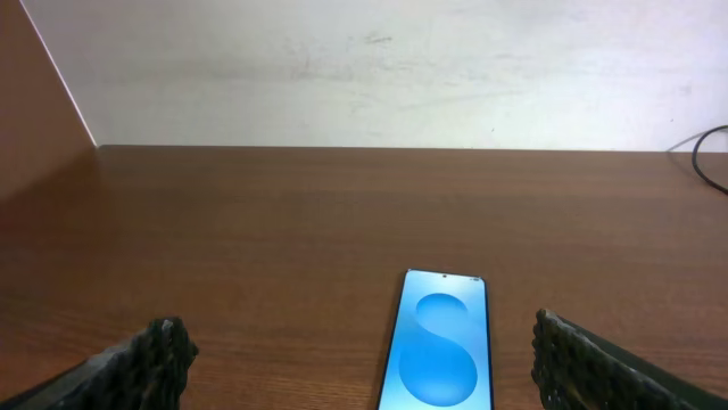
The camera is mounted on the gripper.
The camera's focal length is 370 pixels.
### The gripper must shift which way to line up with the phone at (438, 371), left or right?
Right.

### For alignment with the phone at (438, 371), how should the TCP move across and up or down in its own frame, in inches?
Right: 2.1 in and down: 5.7 in.

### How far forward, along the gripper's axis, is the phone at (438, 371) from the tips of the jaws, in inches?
4.3 in.

